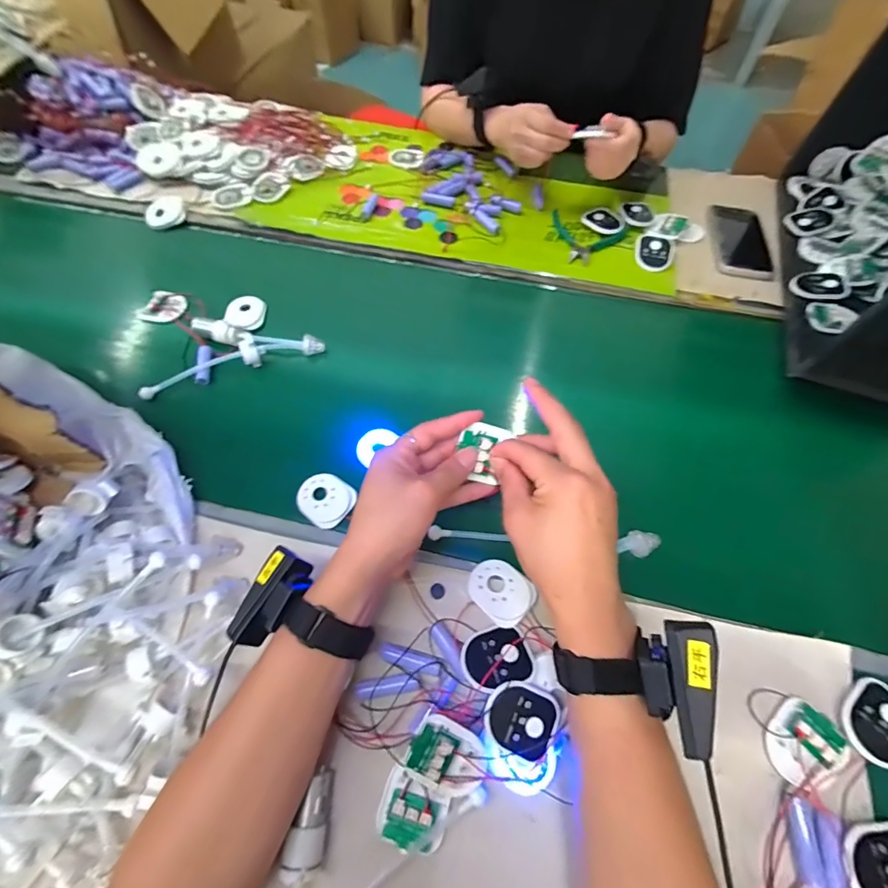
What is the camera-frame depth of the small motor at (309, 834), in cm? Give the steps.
Edge pixels: (332, 769), (289, 887)
Real span parallel to the image plane ≈ 8.9 cm
Apparent span = sqrt((332 - 289)^2 + (887 - 769)^2) = 126 px
Focal length ≈ 430 px
Distance = focal length * real span / apparent span = 430 * 8.9 / 126 = 30.4 cm
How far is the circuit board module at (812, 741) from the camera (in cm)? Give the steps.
Edge pixels: (777, 706), (841, 770)
Real span parallel to the image plane ≈ 6.8 cm
Apparent span = sqrt((841 - 777)^2 + (770 - 706)^2) = 91 px
Distance = focal length * real span / apparent span = 430 * 6.8 / 91 = 32.1 cm
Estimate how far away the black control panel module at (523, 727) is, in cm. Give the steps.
Edge pixels: (486, 705), (555, 735)
Real span parallel to the image plane ≈ 5.7 cm
Apparent span = sqrt((555 - 486)^2 + (735 - 705)^2) = 75 px
Distance = focal length * real span / apparent span = 430 * 5.7 / 75 = 32.7 cm
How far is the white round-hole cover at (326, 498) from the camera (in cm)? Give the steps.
Edge pixels: (301, 484), (347, 516)
Real span parallel to the image plane ≈ 5.6 cm
Apparent span = sqrt((347 - 301)^2 + (516 - 484)^2) = 56 px
Distance = focal length * real span / apparent span = 430 * 5.6 / 56 = 43.0 cm
